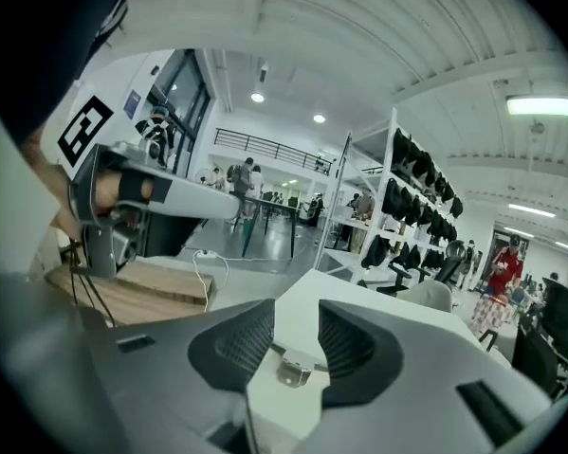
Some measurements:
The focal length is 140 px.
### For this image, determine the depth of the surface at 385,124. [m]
0.856 m

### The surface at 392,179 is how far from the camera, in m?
0.826 m

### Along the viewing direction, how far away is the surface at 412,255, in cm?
101.3 cm

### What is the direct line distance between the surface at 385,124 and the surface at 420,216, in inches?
33.9 in

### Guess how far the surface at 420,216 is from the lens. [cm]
97.4 cm

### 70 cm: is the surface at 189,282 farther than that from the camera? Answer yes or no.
yes

